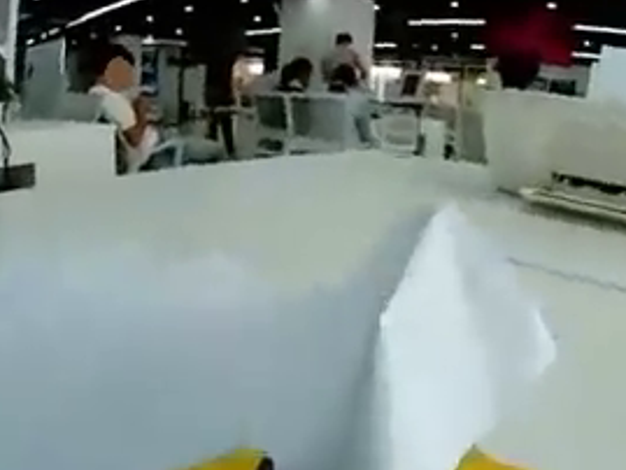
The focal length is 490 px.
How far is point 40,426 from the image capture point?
14.9 centimetres

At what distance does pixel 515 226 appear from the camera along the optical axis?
47.4cm

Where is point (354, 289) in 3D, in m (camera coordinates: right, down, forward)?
(0.025, 0.033, 0.295)

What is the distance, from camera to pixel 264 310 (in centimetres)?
26.2

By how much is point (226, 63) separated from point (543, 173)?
4789 millimetres

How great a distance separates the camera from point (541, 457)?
0.474ft

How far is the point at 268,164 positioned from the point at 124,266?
0.53m

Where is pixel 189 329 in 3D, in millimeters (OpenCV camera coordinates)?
(-61, 46, 234)

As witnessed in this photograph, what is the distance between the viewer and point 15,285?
269mm

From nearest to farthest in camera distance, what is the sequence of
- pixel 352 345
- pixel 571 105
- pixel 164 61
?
pixel 352 345
pixel 571 105
pixel 164 61

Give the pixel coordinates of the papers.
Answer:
(408, 417)

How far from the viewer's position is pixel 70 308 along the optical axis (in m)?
0.25

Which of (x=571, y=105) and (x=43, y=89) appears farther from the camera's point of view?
(x=43, y=89)

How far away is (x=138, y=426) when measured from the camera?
0.518 feet

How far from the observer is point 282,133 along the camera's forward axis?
2838 millimetres

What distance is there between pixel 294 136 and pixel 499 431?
2733mm

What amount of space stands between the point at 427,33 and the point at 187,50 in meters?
2.73

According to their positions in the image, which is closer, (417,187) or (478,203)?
(478,203)
